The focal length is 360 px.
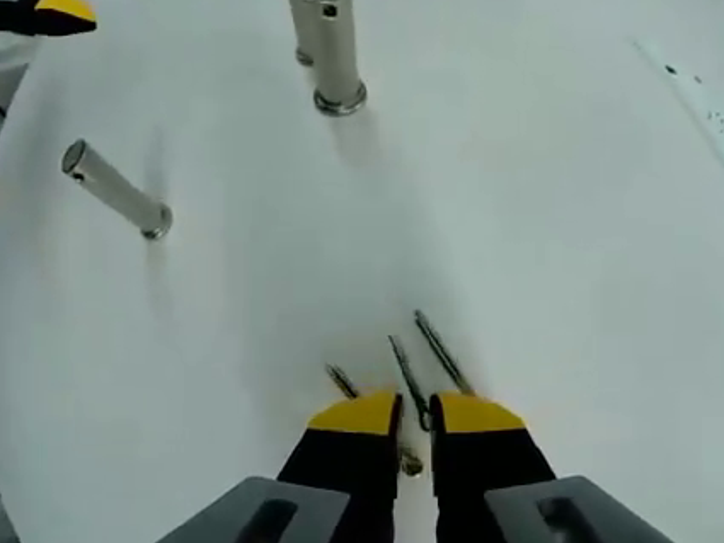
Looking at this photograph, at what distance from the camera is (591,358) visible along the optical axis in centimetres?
12.4

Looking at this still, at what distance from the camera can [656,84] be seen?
0.159m

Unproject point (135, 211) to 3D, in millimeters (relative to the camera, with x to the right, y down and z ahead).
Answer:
(-99, -23, 133)

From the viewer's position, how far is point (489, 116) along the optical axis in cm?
15.7

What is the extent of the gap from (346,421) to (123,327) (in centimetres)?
11.6

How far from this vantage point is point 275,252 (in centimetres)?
14.5

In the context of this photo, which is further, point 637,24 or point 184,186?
point 637,24

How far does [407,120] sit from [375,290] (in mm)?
82

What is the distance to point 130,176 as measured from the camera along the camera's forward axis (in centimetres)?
16.3

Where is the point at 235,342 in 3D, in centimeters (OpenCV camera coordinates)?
(-5.0, 2.9, 13.7)

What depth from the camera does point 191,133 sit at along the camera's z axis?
0.545 ft

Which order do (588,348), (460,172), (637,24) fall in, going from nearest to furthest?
1. (588,348)
2. (460,172)
3. (637,24)

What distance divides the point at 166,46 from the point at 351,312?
0.227 meters

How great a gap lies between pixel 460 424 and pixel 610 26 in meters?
0.289

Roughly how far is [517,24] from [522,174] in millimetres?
121

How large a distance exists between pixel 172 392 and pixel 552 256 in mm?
170

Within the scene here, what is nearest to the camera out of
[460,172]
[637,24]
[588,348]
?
[588,348]

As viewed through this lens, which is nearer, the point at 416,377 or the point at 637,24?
the point at 416,377

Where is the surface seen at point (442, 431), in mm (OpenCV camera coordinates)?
(20, 43, 89)

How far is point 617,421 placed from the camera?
0.116 m

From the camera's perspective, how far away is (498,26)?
176 millimetres

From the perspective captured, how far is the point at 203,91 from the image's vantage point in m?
0.174

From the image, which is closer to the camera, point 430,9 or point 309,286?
point 309,286
